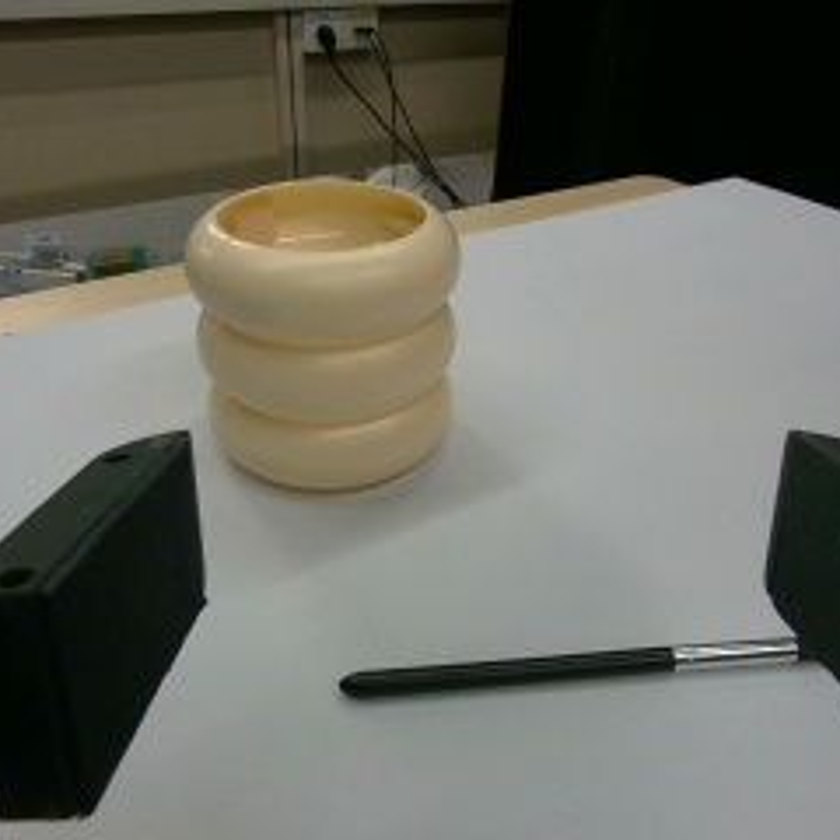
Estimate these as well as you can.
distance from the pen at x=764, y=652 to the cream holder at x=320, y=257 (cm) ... 19
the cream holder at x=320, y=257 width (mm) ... 95
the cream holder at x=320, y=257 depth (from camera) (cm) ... 25
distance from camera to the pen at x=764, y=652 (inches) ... 9
